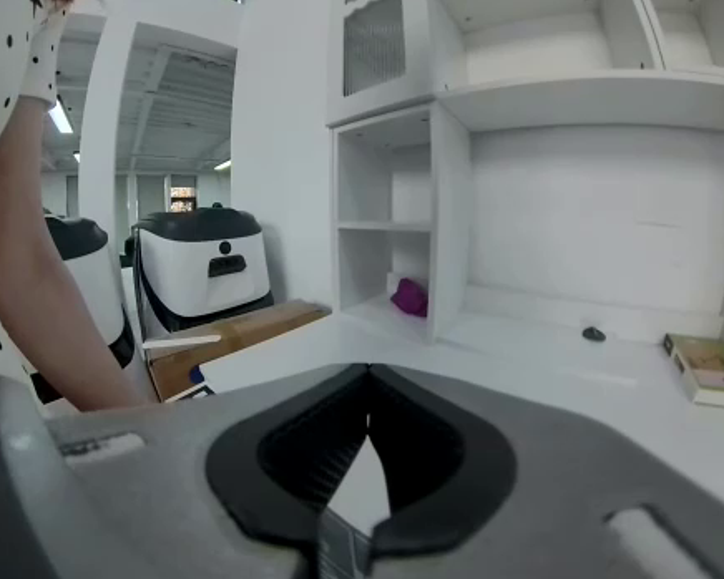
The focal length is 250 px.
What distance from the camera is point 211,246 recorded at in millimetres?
876

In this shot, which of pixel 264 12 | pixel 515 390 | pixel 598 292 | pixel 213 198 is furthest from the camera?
pixel 213 198

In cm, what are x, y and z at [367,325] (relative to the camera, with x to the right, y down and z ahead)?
(1.4, 8.9, 61.6)

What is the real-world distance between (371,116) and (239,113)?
140.2 centimetres

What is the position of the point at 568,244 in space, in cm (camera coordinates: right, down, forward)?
(48.4, -8.5, 48.2)

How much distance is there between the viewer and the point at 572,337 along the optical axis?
47.4 centimetres

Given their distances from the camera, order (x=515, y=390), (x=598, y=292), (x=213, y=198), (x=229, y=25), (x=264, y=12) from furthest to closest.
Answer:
(x=213, y=198) > (x=229, y=25) > (x=264, y=12) > (x=598, y=292) > (x=515, y=390)

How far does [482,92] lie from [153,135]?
4820mm

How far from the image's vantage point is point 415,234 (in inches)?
28.72

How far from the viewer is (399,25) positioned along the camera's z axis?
1.119 ft

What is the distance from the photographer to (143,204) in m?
4.453

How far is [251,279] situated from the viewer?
3.471 ft

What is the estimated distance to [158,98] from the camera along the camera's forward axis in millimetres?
1809

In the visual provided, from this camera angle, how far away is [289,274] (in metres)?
1.220

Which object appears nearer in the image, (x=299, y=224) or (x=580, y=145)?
(x=580, y=145)

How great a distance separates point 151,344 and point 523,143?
1128 mm

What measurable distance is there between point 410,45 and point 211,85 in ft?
9.285

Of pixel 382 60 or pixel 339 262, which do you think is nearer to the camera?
pixel 382 60

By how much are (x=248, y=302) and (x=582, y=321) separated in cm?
115.6

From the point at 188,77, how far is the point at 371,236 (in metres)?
2.737

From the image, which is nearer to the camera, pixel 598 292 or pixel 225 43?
pixel 598 292

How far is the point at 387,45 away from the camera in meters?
0.374

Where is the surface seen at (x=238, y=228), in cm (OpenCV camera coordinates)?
(-52.1, -24.2, 97.2)
